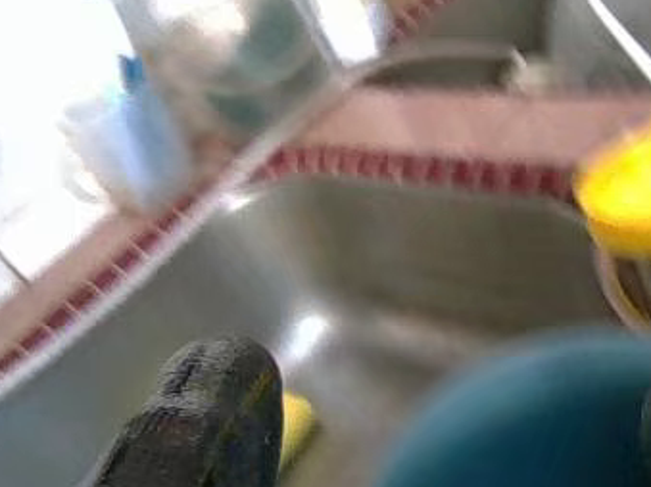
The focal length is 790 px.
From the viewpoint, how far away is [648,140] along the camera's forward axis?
10.95 inches

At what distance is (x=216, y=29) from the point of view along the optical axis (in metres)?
0.52

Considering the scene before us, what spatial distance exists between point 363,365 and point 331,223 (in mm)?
111

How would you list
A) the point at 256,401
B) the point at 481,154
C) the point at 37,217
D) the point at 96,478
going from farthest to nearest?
the point at 37,217, the point at 481,154, the point at 256,401, the point at 96,478

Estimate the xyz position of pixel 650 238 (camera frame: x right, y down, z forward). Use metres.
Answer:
(0.106, -0.002, 0.243)

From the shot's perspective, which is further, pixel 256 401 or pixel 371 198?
pixel 371 198

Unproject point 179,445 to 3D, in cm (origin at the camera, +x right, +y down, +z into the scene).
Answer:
(-1.4, 1.9, 7.2)

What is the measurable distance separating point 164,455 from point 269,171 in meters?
0.49

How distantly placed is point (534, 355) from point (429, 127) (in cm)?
33.0

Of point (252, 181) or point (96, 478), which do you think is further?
point (252, 181)

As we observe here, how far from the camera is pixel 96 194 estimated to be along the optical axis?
1.933 feet

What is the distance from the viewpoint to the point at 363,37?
2.002 ft

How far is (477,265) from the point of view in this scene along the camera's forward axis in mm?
471

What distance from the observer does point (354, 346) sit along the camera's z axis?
0.58 m

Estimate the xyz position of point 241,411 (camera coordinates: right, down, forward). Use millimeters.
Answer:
(-9, 18, 83)

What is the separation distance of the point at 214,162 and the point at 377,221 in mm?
139

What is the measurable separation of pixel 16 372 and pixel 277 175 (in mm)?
209

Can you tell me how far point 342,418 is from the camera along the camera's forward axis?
54.6 cm

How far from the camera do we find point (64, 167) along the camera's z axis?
0.57 meters

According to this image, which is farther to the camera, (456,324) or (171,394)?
(456,324)

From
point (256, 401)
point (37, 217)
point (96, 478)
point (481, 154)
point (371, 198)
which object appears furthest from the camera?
point (37, 217)

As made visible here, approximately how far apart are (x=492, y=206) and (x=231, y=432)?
367 millimetres

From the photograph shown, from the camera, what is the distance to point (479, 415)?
182 millimetres
